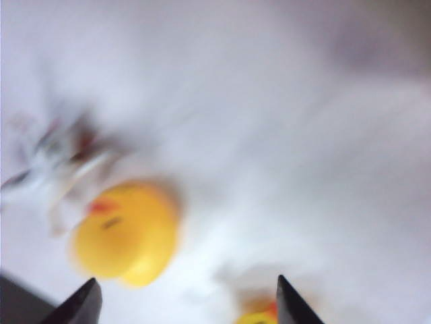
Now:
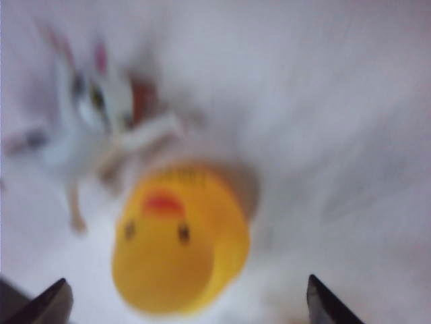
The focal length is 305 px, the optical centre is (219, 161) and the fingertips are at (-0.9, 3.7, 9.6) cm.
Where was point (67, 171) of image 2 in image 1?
[40, 195]
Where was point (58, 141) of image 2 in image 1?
[31, 179]
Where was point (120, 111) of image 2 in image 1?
[63, 156]
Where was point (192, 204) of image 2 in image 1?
[125, 204]
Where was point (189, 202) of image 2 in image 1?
[123, 203]
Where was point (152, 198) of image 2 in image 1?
[96, 205]
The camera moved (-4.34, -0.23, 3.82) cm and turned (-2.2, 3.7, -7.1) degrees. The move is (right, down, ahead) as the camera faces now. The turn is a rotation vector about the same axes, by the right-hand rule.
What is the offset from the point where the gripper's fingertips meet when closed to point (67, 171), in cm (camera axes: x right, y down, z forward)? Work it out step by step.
In image 1: (40, 195)
Lens distortion: small
With the camera's turn undone = (40, 195) rotated by (2.2, -3.7, 7.1) degrees = (11, 160)
Shift in x = 11 - 67 = -56 px
Pixels from centre = 11 - 219 = -208 px
Depth = (focal length * move right - pixels from centre * move ahead) / shift = (305 * (-4.34) - (-208) * 3.82) / (-56) = (-1323.7 - (-794.56)) / (-56) = -529.14 / (-56) = 9.4 cm
Right of the camera = (x - centre x) * depth / focal length = (67 - 219) * 9.4 / 305 = -4.7 cm
Down from the camera = (y - centre y) * depth / focal length = (171 - 161) * 9.4 / 305 = 0.3 cm
Offset = (right, down, depth) - fingertips = (-4.7, 0.3, 9.4) - (-0.9, 3.7, 9.6) = (-3.8, -3.4, -0.2) cm
Is that point where the fingertips would close? no
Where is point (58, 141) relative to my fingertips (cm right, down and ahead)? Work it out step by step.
In image 1: (31, 179)
Lens distortion: small
With the camera's turn undone = (31, 179) rotated by (2.2, -3.7, 7.1) degrees = (3, 142)
Shift in x = 3 - 58 = -55 px
Pixels from centre = 3 - 219 = -216 px
Depth = (focal length * move right - pixels from centre * move ahead) / shift = (305 * (-4.34) - (-216) * 3.82) / (-55) = (-1323.7 - (-825.12)) / (-55) = -498.58 / (-55) = 9.1 cm
Right of the camera = (x - centre x) * depth / focal length = (58 - 219) * 9.1 / 305 = -4.8 cm
Down from the camera = (y - centre y) * depth / focal length = (141 - 161) * 9.1 / 305 = -0.6 cm
Offset = (right, down, depth) - fingertips = (-4.8, -0.6, 9.1) - (-0.9, 3.7, 9.6) = (-3.9, -4.3, -0.5) cm
Is that point where the fingertips would close? no
